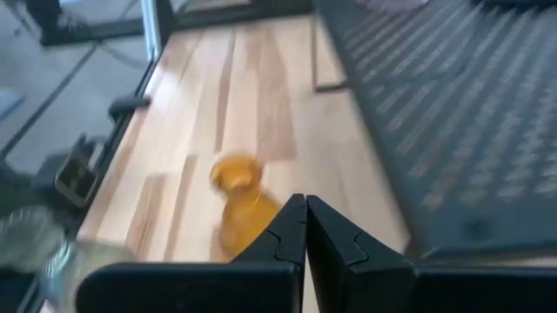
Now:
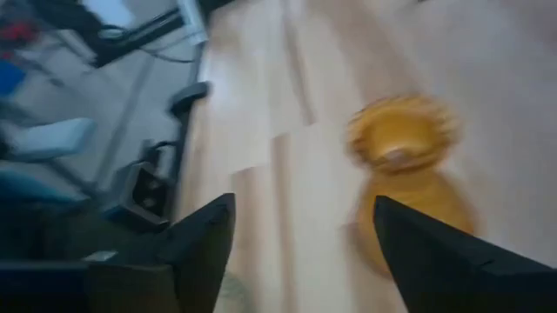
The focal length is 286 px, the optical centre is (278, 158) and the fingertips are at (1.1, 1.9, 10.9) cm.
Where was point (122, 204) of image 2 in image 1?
[53, 183]
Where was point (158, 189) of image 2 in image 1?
[84, 177]
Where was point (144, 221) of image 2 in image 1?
[69, 201]
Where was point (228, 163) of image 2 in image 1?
[148, 166]
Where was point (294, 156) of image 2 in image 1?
[199, 172]
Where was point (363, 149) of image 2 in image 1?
[220, 181]
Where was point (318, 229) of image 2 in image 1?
[198, 225]
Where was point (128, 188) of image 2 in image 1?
[59, 171]
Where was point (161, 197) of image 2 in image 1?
[85, 183]
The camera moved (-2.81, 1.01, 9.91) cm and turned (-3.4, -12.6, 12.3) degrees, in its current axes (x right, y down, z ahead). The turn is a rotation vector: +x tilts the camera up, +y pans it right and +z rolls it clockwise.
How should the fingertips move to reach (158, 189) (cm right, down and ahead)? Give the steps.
Same point in image 1: (84, 177)
Lens distortion: small, but the shift is too small to rely on once the turn is undone
Depth ≈ 24.2 cm
Right of the camera = (x − centre x) × depth ÷ focal length = (158 − 278) × 24.2 ÷ 286 = -10.2 cm
Down from the camera = (y − centre y) × depth ÷ focal length = (189 − 158) × 24.2 ÷ 286 = 2.6 cm
From the fingertips = (right, down, depth) − fingertips = (-10.2, 2.6, 24.2) − (1.1, 1.9, 10.9) = (-11.3, 0.7, 13.3) cm
If I closed now, would that point be between the fingertips? no
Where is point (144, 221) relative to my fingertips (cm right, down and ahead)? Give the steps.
Same point in image 1: (69, 201)
Lens distortion: small, but the shift is too small to rely on once the turn is undone
Depth ≈ 22.3 cm
Right of the camera = (x − centre x) × depth ÷ focal length = (144 − 278) × 22.3 ÷ 286 = -10.4 cm
Down from the camera = (y − centre y) × depth ÷ focal length = (221 − 158) × 22.3 ÷ 286 = 4.9 cm
From the fingertips = (right, down, depth) − fingertips = (-10.4, 4.9, 22.3) − (1.1, 1.9, 10.9) = (-11.5, 3.0, 11.4) cm
If I closed now, would that point be between the fingertips? no
